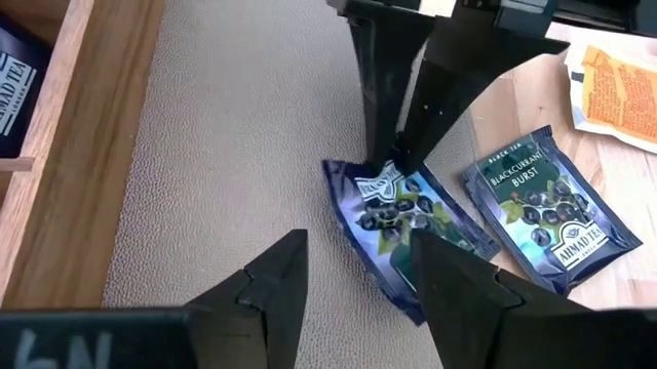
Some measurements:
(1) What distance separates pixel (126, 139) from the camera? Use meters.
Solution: 0.155
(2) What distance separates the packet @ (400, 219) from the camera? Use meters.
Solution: 0.156
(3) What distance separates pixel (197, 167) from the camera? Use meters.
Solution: 0.157
